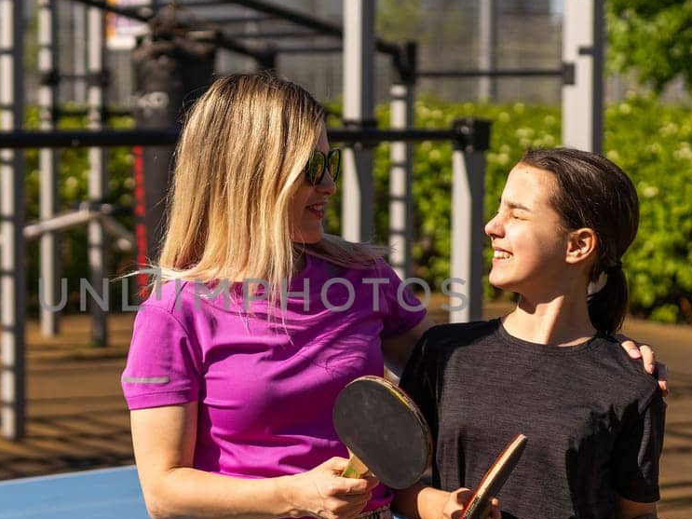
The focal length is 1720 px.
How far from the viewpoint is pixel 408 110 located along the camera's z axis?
1101 centimetres

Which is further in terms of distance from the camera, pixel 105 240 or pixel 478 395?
pixel 105 240

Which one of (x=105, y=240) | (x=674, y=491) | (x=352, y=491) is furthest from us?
(x=105, y=240)

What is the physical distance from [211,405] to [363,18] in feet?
15.3

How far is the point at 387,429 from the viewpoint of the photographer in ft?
6.76

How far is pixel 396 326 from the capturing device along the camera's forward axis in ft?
8.31

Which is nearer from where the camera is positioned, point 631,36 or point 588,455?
point 588,455

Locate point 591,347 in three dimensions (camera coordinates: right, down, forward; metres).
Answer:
(0.35, 0.12, 2.44)

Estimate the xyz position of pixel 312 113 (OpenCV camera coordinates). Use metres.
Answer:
(-0.05, -0.20, 2.32)

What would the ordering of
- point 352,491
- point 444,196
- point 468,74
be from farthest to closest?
point 444,196 > point 468,74 > point 352,491

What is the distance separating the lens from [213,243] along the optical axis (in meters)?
2.29

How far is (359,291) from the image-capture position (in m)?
2.43

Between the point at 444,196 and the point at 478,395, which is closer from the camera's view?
the point at 478,395

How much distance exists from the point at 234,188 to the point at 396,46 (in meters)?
8.66

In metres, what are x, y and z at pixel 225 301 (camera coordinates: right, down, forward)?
(-0.16, 0.06, 2.28)

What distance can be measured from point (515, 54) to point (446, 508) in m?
31.7

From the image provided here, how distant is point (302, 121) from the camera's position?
7.51 ft

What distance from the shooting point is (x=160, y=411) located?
2.25m

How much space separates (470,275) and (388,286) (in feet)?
12.9

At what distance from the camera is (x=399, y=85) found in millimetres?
11066

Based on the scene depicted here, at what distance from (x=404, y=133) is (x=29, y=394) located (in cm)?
459

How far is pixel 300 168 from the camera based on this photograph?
7.44 ft

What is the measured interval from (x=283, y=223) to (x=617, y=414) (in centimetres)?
52
